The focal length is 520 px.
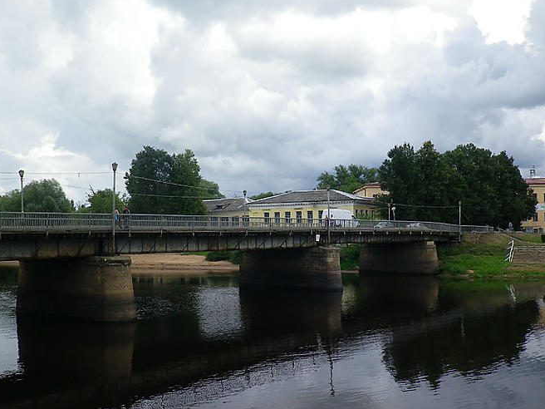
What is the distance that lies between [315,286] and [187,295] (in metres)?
14.0

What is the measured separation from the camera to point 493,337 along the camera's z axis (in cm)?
3329

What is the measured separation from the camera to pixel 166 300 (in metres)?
52.3

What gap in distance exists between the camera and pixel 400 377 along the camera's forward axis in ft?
81.5

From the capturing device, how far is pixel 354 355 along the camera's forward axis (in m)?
29.9

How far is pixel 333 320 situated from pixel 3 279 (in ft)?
162

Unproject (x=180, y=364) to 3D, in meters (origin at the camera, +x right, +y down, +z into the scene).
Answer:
(-5.01, 8.77, 28.40)

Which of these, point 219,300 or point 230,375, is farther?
point 219,300

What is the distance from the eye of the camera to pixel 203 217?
46.5 metres

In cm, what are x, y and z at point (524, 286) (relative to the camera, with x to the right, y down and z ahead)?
(2944, 958, 5928)

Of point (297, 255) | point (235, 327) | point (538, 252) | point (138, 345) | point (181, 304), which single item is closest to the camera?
point (138, 345)

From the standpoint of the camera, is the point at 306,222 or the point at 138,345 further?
the point at 306,222

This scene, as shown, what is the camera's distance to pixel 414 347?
31.3 meters

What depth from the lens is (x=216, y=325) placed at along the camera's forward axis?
130 feet

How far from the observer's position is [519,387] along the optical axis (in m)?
22.6

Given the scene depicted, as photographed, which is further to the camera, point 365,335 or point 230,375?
point 365,335

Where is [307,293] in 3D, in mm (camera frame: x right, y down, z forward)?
(3920, 9801, 56858)

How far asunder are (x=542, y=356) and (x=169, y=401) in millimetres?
20200

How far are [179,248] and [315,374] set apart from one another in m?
20.4

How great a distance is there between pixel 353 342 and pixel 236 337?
7954mm

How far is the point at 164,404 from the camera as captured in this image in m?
21.8

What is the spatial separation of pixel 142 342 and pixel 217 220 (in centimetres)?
1561

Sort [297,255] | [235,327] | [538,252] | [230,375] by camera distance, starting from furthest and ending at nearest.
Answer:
[538,252] > [297,255] > [235,327] > [230,375]
